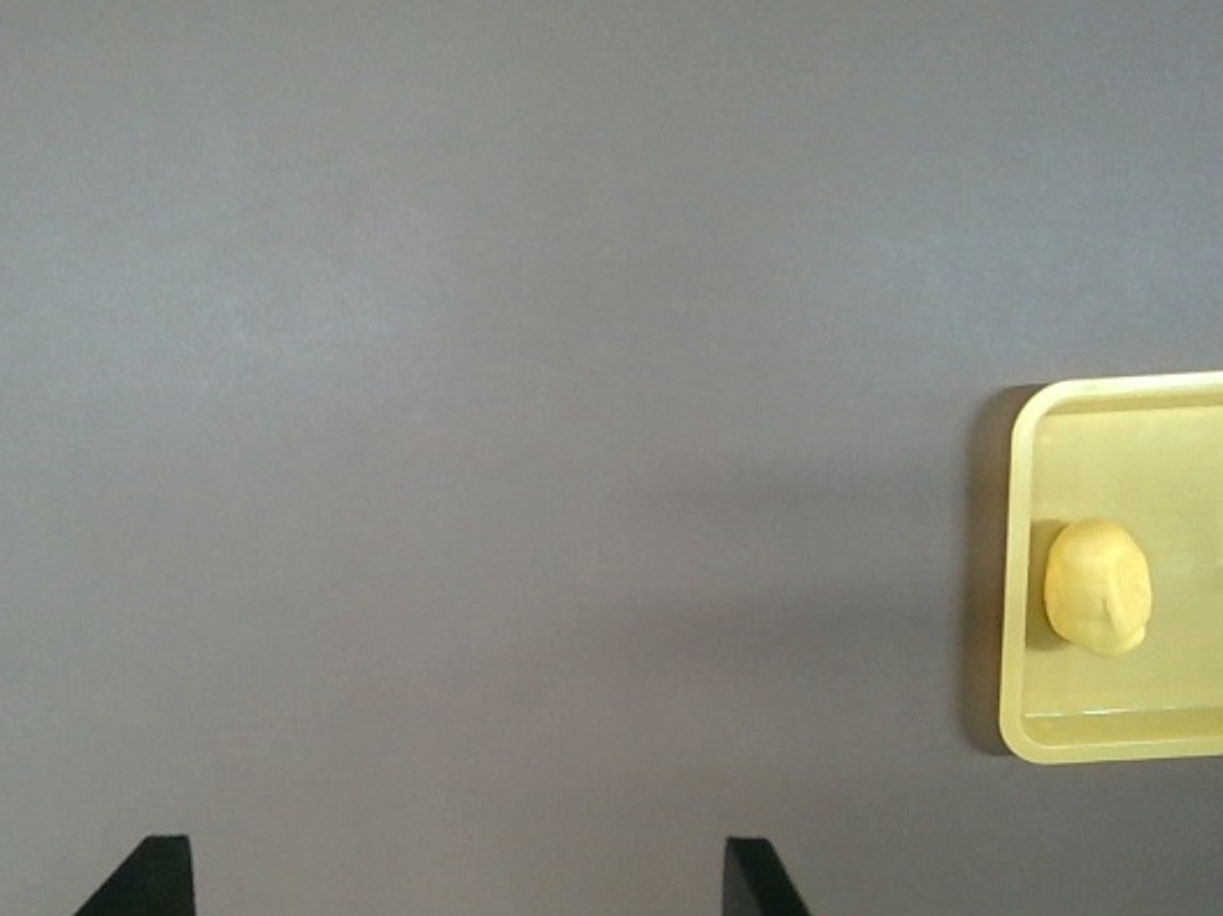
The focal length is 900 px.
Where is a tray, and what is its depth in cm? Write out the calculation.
Location: (1161, 454)
Opposite edges: (1125, 377), (1125, 759)
Apparent size = 759 - 377 = 382 px
True size: about 26.3 cm
Distance from the camera = focal length * true size / apparent size = 900 * 26.3 / 382 = 62.0 cm
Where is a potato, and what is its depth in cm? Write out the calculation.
Location: (1098, 584)
Opposite edges: (1096, 521), (1096, 654)
Apparent size = 654 - 521 = 133 px
True size: about 8.8 cm
Distance from the camera = focal length * true size / apparent size = 900 * 8.8 / 133 = 59.5 cm
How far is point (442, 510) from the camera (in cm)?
61.8
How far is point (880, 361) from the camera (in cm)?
59.4
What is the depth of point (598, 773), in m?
0.650
